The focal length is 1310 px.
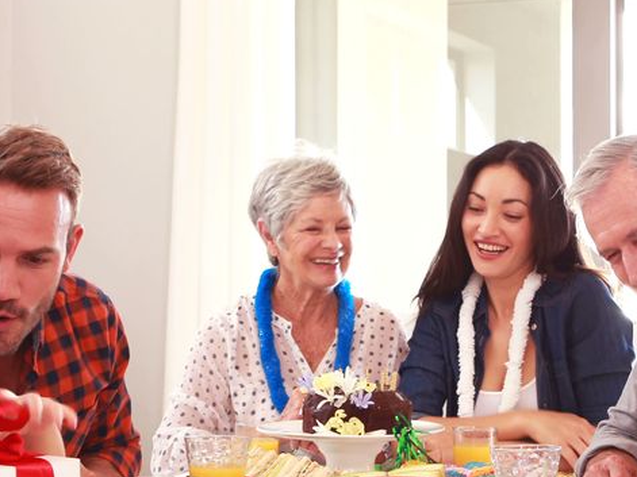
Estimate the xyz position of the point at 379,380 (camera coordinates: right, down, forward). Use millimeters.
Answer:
(150, 349, 3198)

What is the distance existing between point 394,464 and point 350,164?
8.88ft

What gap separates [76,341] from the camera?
259cm

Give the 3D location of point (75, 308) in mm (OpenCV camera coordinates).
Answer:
(-487, 141, 2627)

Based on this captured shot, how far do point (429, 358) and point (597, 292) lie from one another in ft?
1.42

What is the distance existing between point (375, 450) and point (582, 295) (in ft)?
3.95

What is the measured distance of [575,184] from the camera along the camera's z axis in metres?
2.43

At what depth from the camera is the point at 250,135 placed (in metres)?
4.44

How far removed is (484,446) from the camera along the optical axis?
2123mm

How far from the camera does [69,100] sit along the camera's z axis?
4.80 meters

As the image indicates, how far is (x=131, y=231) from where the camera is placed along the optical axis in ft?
15.3

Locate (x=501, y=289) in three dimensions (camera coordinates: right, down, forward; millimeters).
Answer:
(455, 128, 3235)

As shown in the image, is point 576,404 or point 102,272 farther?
point 102,272

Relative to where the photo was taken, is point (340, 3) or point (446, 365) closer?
point (446, 365)

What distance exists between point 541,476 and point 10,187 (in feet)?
3.67

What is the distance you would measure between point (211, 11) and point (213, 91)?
281 mm

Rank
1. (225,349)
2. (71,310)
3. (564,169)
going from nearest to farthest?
(71,310), (225,349), (564,169)

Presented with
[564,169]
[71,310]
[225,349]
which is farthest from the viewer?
[564,169]

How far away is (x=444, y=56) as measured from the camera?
472cm

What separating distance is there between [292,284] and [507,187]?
1.90 feet

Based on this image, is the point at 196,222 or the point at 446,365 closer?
the point at 446,365

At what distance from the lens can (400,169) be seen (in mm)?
4716

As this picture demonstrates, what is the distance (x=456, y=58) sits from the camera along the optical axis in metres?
4.70
